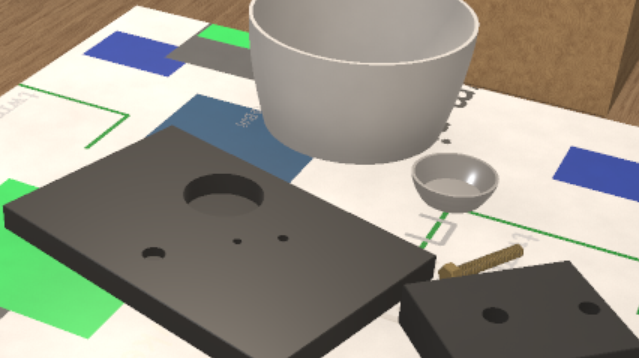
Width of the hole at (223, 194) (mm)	47
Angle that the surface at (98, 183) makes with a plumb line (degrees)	90
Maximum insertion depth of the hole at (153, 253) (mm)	6
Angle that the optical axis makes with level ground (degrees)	31
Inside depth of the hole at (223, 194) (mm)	14
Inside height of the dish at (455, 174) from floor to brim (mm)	14
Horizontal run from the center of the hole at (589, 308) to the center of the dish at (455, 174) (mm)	147
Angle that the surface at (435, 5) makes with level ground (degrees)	86
